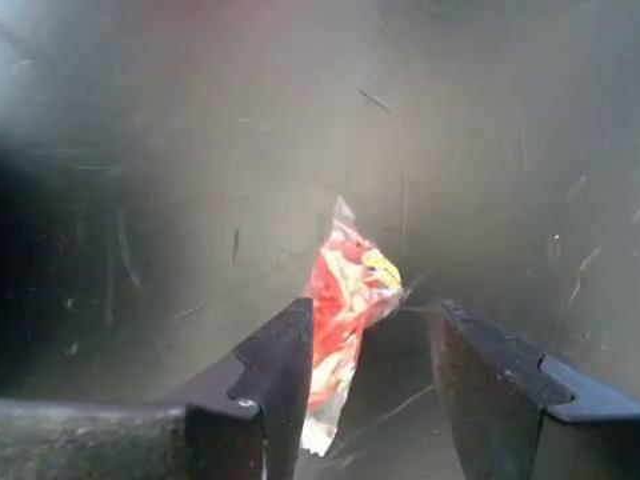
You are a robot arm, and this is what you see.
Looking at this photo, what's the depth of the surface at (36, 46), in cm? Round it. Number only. 16
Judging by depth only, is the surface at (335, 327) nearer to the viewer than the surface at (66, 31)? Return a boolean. true
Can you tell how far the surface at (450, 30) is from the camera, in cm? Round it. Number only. 14
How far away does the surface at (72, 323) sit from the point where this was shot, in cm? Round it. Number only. 15
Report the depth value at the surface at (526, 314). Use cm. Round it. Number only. 13
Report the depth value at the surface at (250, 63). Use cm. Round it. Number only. 15
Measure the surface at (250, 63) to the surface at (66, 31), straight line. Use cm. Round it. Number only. 7
